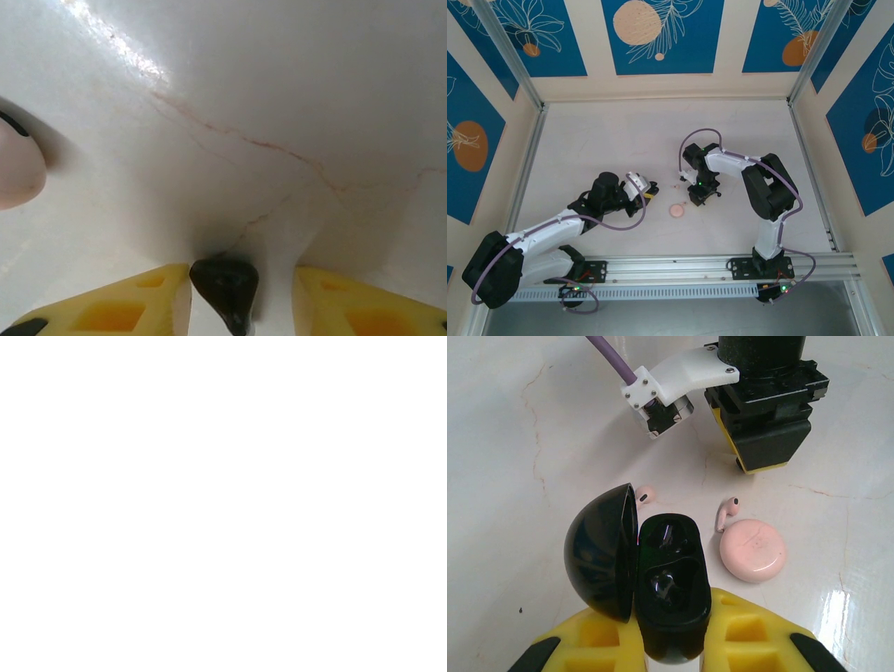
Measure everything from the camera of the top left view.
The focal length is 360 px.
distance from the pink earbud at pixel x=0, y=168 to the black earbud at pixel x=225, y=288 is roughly 0.055m
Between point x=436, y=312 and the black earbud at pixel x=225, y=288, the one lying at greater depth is the black earbud at pixel x=225, y=288.
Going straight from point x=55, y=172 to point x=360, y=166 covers 0.069m.
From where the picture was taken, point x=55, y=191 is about 0.091m away.
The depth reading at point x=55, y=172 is 0.087m.
